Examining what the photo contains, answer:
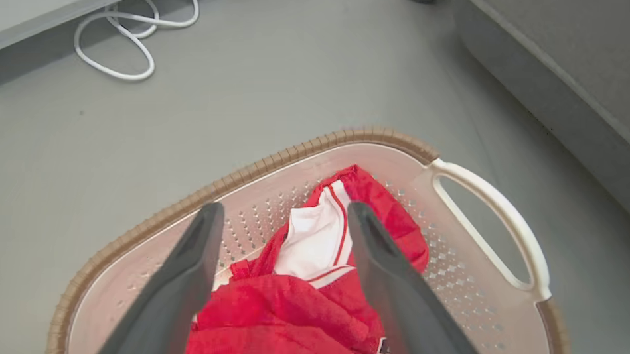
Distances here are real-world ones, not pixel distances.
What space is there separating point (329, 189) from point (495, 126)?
0.993ft

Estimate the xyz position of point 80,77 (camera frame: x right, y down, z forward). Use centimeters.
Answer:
(-33.3, -14.3, 44.1)

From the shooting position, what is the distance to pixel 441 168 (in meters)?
0.237

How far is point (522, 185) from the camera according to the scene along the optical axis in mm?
422

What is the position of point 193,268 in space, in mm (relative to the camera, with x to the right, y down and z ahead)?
(-29, 22, 76)

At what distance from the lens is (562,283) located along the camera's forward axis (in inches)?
14.54

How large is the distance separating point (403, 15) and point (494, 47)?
0.186 m

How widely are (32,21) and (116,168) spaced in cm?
21.6

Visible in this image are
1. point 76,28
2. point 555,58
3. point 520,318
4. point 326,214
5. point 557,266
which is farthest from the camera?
point 76,28

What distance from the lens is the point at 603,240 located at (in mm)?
394

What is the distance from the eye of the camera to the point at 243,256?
30.8cm

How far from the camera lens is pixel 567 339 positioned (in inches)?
7.74

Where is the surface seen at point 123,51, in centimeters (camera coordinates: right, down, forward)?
(-28.2, -18.6, 46.4)

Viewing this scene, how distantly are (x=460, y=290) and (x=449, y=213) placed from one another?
0.222ft

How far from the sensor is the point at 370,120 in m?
0.448

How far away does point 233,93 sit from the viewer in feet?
1.475

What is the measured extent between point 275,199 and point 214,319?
0.362 feet

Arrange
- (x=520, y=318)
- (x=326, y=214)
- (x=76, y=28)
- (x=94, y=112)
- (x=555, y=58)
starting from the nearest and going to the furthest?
(x=520, y=318), (x=326, y=214), (x=555, y=58), (x=94, y=112), (x=76, y=28)

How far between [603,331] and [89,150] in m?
0.636

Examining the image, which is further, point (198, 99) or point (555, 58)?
point (198, 99)

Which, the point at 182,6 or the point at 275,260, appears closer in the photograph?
the point at 275,260

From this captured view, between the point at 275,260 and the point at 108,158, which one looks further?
the point at 108,158

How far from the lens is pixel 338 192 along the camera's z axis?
28.6 centimetres
